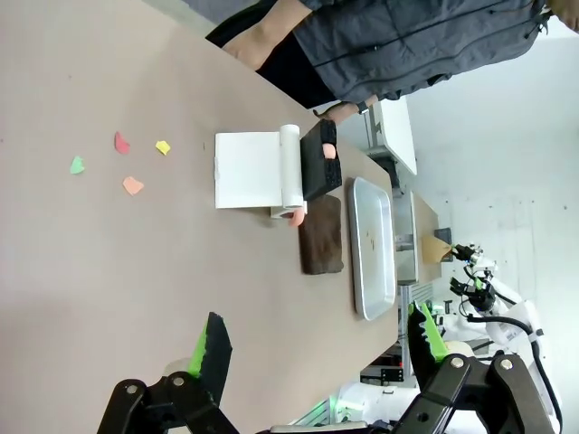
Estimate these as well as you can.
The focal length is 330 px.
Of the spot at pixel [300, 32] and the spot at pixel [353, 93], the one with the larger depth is the spot at pixel [353, 93].
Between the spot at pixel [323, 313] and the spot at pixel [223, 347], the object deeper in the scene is the spot at pixel [323, 313].
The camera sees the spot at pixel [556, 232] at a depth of 277.3 centimeters.
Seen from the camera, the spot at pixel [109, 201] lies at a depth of 28.2 centimeters.
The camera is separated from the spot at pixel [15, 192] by 19.8 centimeters.
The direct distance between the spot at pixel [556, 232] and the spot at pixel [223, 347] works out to 390.6 centimeters.
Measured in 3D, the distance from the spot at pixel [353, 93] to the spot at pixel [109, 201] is 61.9 centimeters.
